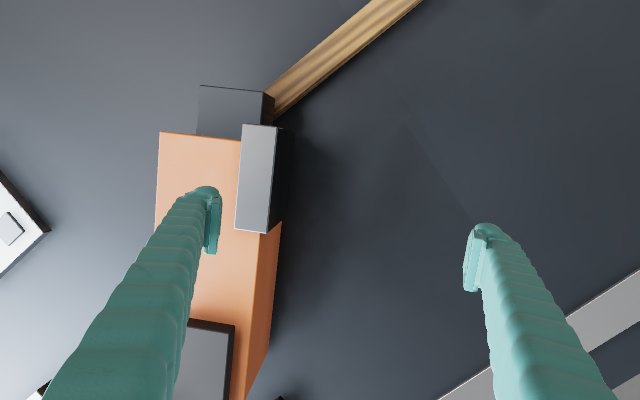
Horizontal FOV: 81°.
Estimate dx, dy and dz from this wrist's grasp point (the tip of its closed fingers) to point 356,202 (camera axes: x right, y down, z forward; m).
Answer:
(0.035, -0.023, 0.238)

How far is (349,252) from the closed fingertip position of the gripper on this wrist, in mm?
255

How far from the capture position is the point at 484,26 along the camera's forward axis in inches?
19.27

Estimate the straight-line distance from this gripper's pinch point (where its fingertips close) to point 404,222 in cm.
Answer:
25.5

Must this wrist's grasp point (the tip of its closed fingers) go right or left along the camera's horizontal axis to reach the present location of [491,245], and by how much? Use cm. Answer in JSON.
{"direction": "right", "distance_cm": 9.9}

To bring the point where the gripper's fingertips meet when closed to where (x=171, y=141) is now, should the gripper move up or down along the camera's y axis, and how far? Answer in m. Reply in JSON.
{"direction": "up", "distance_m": 0.093}

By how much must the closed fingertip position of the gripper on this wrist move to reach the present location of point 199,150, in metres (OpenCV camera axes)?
(-0.155, -0.083, 0.129)

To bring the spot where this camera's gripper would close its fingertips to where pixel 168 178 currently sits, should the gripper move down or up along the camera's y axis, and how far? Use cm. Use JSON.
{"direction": "up", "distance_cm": 5.1}

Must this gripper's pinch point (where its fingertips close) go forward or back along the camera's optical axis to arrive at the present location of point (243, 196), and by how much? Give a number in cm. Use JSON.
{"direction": "forward", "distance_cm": 12.0}

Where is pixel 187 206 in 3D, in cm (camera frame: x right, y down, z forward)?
(-8.7, 0.4, 24.9)

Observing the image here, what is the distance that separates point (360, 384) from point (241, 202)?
352 mm

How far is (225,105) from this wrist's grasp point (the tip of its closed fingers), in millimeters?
242

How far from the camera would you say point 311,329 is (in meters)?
0.57

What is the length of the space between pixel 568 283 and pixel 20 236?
81.5cm

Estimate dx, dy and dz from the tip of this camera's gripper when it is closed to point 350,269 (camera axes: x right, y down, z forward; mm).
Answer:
(27, 76, 252)

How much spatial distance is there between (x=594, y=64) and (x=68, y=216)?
0.78 meters

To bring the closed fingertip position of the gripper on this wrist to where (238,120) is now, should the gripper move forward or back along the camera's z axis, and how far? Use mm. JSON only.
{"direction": "forward", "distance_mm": 150}

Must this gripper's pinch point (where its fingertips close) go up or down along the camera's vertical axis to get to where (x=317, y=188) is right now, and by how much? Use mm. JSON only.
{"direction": "up", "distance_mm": 43}

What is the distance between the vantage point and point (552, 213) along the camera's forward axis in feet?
1.68

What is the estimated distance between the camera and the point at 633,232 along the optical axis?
1.649ft
